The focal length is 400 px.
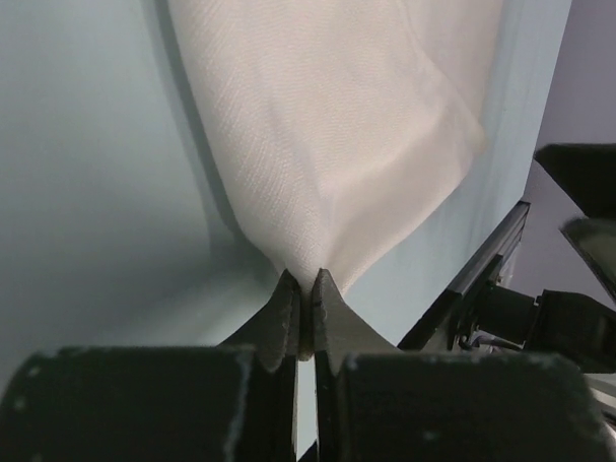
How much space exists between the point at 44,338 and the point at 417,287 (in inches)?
10.64

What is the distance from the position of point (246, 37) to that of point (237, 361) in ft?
0.322

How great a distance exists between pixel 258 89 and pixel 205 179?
3.1 centimetres

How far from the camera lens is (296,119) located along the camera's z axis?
5.35 inches

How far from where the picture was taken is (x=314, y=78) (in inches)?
5.45

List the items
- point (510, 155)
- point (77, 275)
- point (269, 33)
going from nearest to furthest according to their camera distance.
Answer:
point (77, 275)
point (269, 33)
point (510, 155)

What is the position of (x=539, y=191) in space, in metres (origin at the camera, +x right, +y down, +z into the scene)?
(0.421, -0.072, 0.711)

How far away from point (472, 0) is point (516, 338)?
39.2 centimetres

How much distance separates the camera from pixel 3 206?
77 mm

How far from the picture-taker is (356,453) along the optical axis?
0.031 m

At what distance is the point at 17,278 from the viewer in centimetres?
8.3

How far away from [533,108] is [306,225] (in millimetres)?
499

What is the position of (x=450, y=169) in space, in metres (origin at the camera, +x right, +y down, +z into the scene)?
(0.088, -0.038, 0.244)

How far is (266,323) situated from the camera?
0.304 ft

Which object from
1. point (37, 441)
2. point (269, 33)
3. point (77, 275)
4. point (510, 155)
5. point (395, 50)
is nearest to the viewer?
point (37, 441)

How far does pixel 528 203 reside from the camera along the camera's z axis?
72.9 centimetres

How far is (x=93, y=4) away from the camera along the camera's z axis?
0.080 meters

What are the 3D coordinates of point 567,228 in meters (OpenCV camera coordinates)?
(0.150, -0.001, 0.225)

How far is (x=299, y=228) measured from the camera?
13.7cm

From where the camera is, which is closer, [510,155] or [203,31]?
[203,31]

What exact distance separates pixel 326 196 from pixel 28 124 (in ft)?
0.340

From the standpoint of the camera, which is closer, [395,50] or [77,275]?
[77,275]
